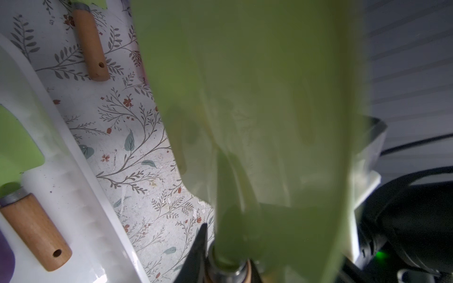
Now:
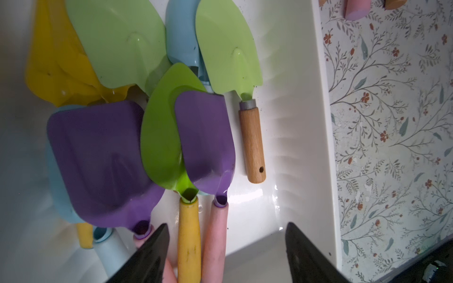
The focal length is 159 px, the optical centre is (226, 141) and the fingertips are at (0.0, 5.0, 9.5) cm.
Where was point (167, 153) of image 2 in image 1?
out of view
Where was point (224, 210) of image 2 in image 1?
out of view
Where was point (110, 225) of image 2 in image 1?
out of view
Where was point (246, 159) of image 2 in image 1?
[32, 251]
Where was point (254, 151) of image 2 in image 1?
[36, 241]
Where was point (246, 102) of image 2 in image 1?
[5, 197]
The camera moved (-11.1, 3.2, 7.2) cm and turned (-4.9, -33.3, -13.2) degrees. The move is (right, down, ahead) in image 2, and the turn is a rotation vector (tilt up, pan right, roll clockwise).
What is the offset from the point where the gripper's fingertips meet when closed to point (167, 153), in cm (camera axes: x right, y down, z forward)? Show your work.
Match in image 1: out of view, so can't triangulate
Estimated depth ≈ 12.6 cm
Right of the camera = (x - centre x) × depth / focal length = (167 - 226) × 12.6 / 159 = -4.7 cm
Down from the camera = (y - centre y) × depth / focal length = (153 - 141) × 12.6 / 159 = 1.0 cm
Offset = (right, down, depth) - fingertips = (-4.7, 1.0, 12.6) - (0.0, 5.0, 9.5) = (-4.7, -4.0, 3.1) cm
Would the fingertips close on that exact spot? no
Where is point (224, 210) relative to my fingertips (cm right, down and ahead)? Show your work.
Match in image 1: out of view, so can't triangulate
Estimated depth ≈ 15.0 cm
Right of the camera ≈ -0.2 cm
Down from the camera ≈ 6.1 cm
Offset = (right, down, depth) - fingertips = (-0.2, 6.1, 15.0) - (0.0, 5.0, 9.5) = (-0.2, 1.1, 5.5) cm
Would the fingertips close on that exact spot? no
